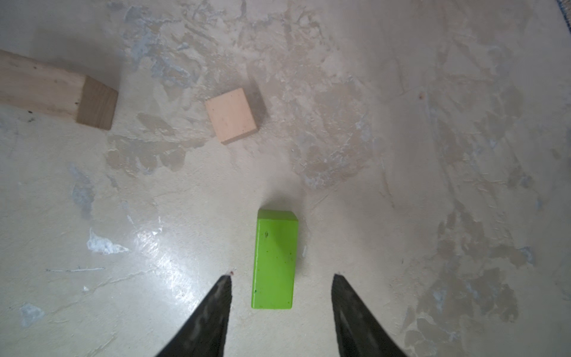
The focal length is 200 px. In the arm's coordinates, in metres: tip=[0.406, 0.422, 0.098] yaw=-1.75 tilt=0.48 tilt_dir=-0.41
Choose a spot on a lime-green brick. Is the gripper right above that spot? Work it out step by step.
Lime-green brick: at (274, 259)
Spot straight below the gripper: (272, 252)
Offset right in the picture ~ 0.002 m
Offset up in the picture ~ -0.005 m
Picture right, in the arm's axes = (cos(yaw), sin(yaw)) = (cos(-1.75), sin(-1.75)) = (-0.178, -0.984)
Picture up, in the arm's axes = (-sin(yaw), cos(yaw)) = (0.984, -0.178)
Move = offset right * picture right + offset up * picture up = 0.002 * (-0.178, -0.984) + (-0.005) * (0.984, -0.178) = (-0.005, -0.001) m
Goal = tip + move = (0.406, 0.422) + (-0.005, -0.001) = (0.401, 0.421) m
Length of the move = sqrt((-0.005)**2 + (-0.001)**2) = 0.005 m
Lined up (within 0.02 m)? 0.005 < 0.02, so yes
